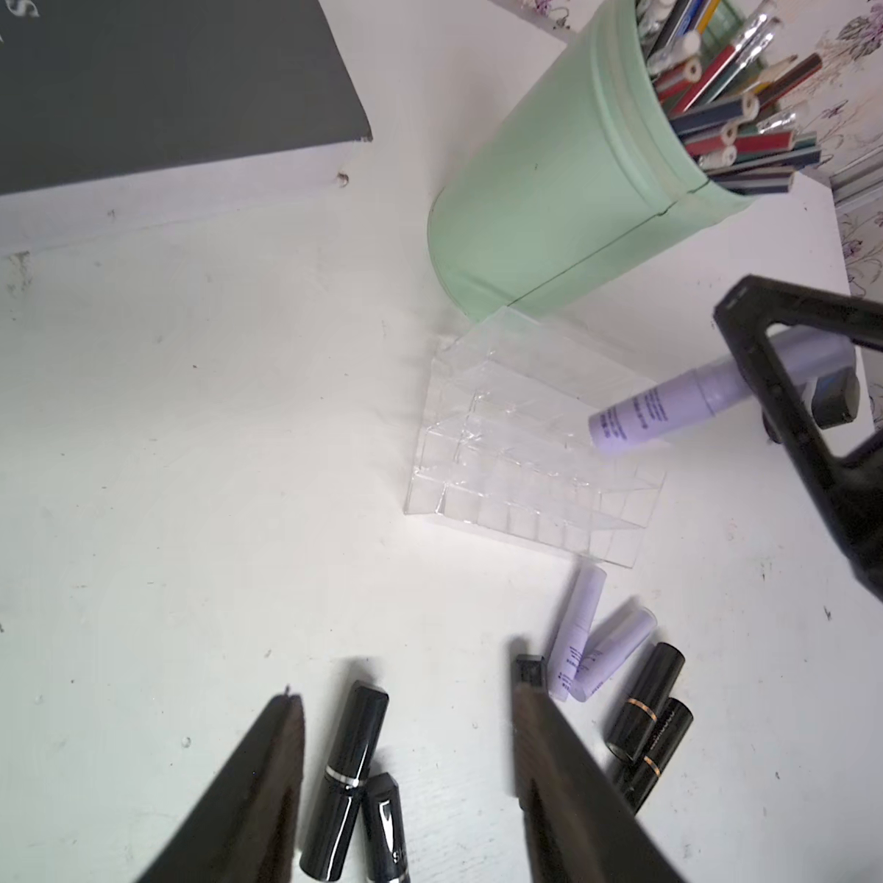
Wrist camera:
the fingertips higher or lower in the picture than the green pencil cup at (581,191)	lower
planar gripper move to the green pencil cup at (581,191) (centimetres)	right: 7.4 / up: 7.9
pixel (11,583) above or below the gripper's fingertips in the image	above
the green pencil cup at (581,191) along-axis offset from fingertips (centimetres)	17.7
